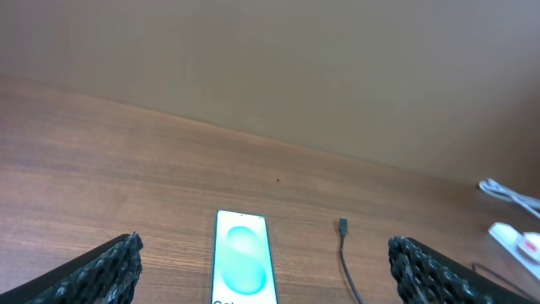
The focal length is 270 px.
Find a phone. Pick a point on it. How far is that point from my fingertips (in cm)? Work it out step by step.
Where the fingertips would meet: pixel (267, 249), depth ≈ 9.5 cm
Phone: pixel (242, 274), depth ≈ 29.4 cm
Forward = object depth - fingertip depth = 29.4 - 9.5 = 19.9 cm
Right of the fingertips ≈ -2.9 cm
Down from the fingertips ≈ 9.8 cm
Distance = √(forward² + right² + down²) = √(19.9² + (-2.9)² + 9.8²) = 22.4 cm
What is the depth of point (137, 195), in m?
0.357
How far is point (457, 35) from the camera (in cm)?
57.5
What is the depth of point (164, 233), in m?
0.318
